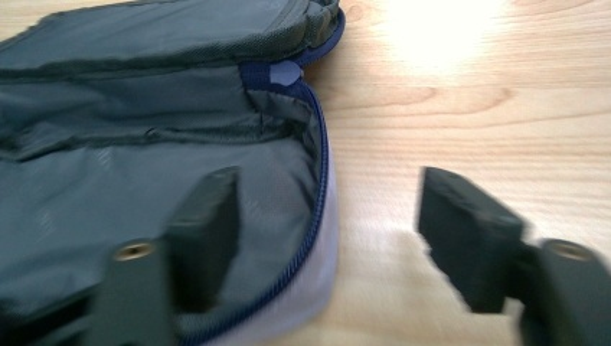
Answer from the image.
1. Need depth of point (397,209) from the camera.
Its depth is about 13.7 centimetres.
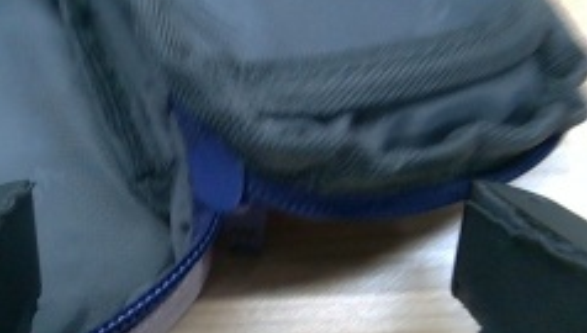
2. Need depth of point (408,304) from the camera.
Its depth is about 12.0 centimetres.
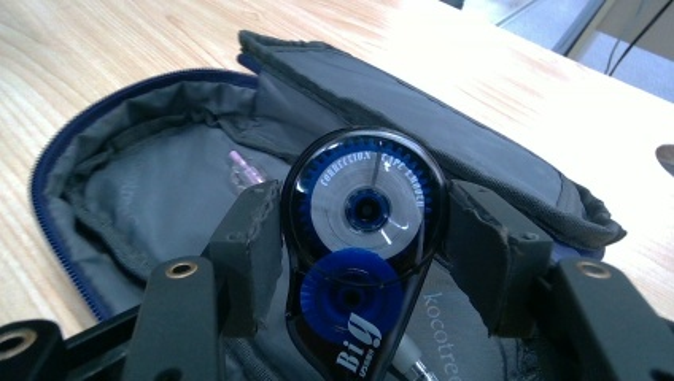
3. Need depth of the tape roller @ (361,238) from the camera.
Its depth is about 9.2 centimetres.
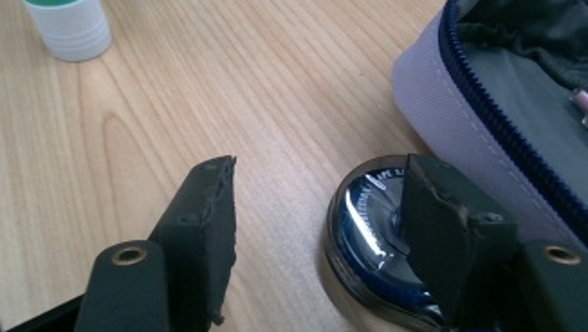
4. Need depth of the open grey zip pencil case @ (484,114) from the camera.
Its depth is about 9.6 centimetres.
